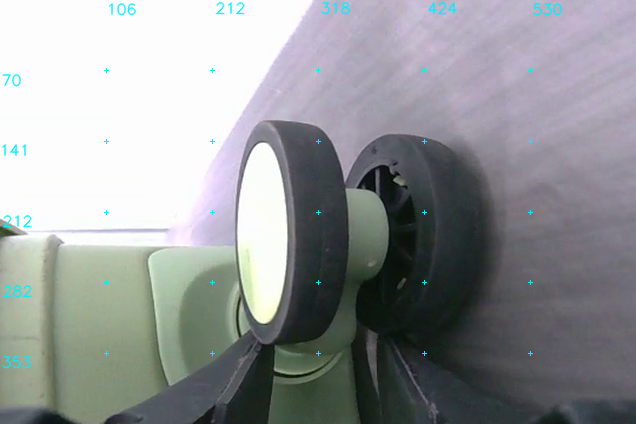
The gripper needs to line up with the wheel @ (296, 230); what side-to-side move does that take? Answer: left by 0.005 metres
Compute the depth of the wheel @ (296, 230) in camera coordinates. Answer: 0.099 metres
